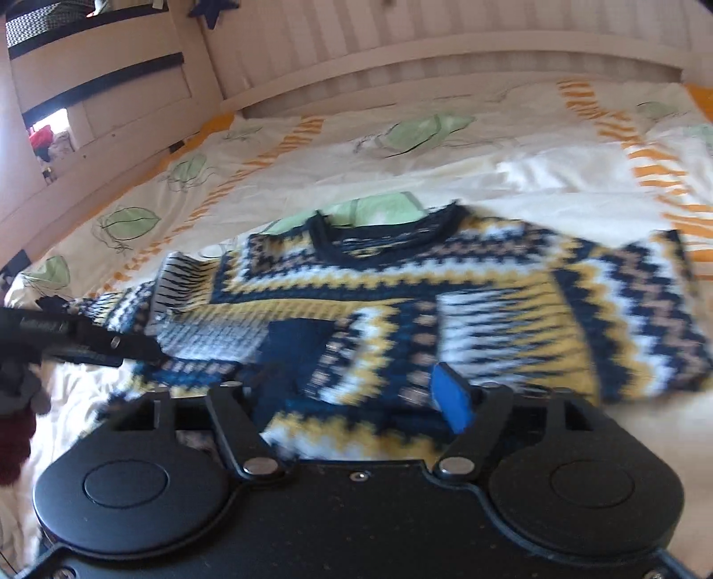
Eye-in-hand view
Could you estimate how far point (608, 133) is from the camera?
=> about 0.441 m
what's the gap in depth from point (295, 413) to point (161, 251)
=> about 0.357 m
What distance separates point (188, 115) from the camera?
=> about 1.098 m
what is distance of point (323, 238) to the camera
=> about 0.390 m
